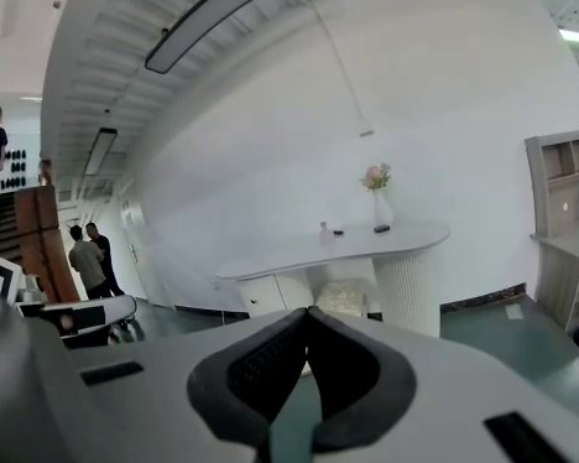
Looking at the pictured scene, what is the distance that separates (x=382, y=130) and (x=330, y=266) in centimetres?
93.0

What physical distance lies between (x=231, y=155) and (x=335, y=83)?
3.099ft

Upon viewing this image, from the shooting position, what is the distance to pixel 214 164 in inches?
60.08

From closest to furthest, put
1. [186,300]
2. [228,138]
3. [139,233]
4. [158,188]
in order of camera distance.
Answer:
[228,138] < [158,188] < [186,300] < [139,233]

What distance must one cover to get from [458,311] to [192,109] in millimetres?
2773

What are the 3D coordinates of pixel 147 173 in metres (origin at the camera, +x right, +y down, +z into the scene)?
(-1.876, -0.711, 2.111)

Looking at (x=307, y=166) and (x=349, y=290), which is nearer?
(x=349, y=290)

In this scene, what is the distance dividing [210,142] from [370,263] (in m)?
1.60

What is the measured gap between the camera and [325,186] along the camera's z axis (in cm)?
115.0

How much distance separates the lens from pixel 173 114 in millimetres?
1656

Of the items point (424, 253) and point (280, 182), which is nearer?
point (424, 253)

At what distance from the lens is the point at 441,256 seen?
3.048 ft

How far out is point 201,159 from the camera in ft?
5.22

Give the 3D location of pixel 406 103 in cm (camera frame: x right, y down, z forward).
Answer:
(65.8, -73.1, 79.9)

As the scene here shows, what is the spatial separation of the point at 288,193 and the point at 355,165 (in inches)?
19.33

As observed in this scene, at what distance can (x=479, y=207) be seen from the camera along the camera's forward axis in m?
0.75

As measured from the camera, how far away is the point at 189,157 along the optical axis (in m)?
1.66

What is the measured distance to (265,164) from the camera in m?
1.30

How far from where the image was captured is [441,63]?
0.62 m

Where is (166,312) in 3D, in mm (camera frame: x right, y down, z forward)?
(-1970, 1304, 2655)

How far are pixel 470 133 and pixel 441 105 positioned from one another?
233 mm

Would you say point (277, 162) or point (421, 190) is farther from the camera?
point (277, 162)

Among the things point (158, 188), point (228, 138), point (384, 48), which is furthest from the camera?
point (158, 188)
